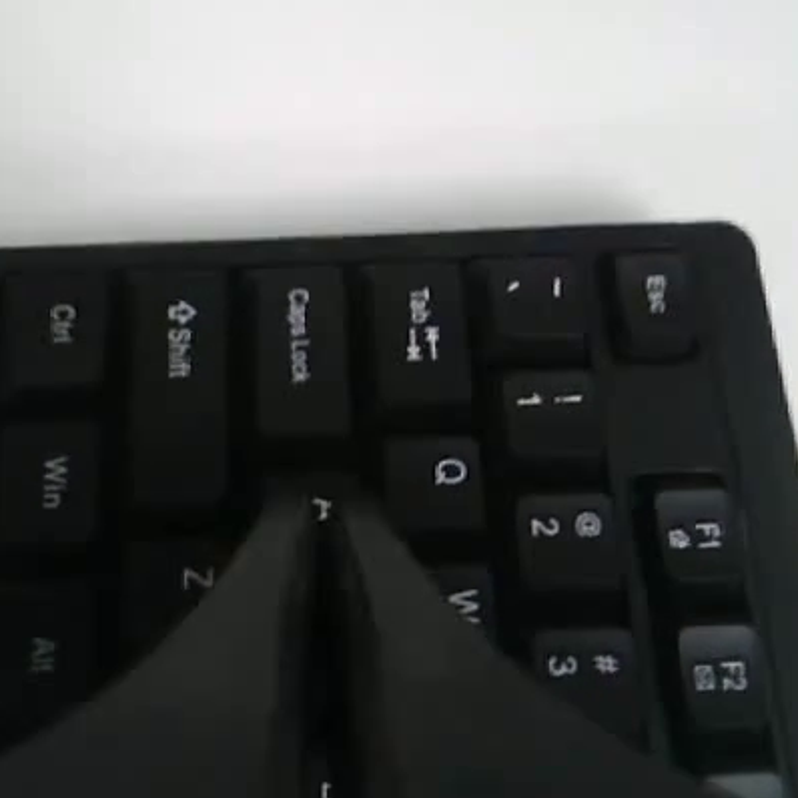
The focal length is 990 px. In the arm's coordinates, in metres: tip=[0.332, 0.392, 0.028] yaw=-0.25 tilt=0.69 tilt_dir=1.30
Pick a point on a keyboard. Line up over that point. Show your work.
Keyboard: at (554, 402)
Spot straight below the gripper: (307, 634)
Error right in the image ≈ 0.037 m
Error up in the image ≈ 0.034 m
Image right, in the arm's axes = (cos(yaw), sin(yaw)) = (cos(-0.25), sin(-0.25)) = (0.969, -0.247)
Image up, in the arm's axes = (-sin(yaw), cos(yaw)) = (0.247, 0.969)
Move = error right × image right + error up × image up = 0.037 × (0.969, -0.247) + 0.034 × (0.247, 0.969) = (0.044, 0.024) m
Target = tip + move = (0.332, 0.392) + (0.044, 0.024) = (0.376, 0.416) m
Distance to move = √(0.044² + 0.024²) = 0.050 m
Lined up before the move (within 0.02 m)? 0.050 ≥ 0.02, so no
